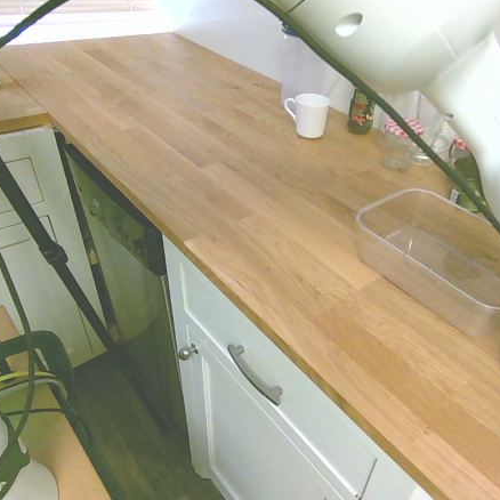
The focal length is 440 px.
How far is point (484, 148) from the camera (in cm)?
37.4
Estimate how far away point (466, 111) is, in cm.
34.4
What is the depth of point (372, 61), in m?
0.214
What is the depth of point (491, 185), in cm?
38.0
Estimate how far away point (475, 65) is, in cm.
31.3
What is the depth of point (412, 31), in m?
0.197
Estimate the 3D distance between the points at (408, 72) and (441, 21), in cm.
2.9
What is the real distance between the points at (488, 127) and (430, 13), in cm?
18.9
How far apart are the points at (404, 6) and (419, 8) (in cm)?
0.7
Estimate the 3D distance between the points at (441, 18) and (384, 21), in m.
0.025
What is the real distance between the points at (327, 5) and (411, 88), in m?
0.066
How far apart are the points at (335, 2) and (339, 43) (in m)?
0.022
